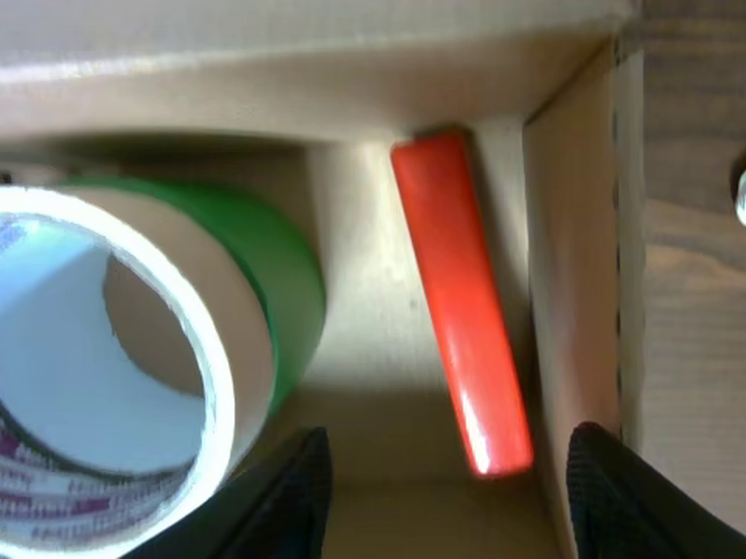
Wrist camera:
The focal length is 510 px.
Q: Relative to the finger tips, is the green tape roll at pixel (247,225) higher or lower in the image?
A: In the image, the green tape roll at pixel (247,225) appears higher than the finger tips.
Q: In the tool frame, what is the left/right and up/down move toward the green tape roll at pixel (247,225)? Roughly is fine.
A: Jog 6 cm left and 2 cm up.
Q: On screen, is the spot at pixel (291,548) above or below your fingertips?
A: In the picture, the spot at pixel (291,548) is below the fingertips.
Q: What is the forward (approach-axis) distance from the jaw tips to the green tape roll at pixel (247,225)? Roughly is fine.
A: About 7 cm.
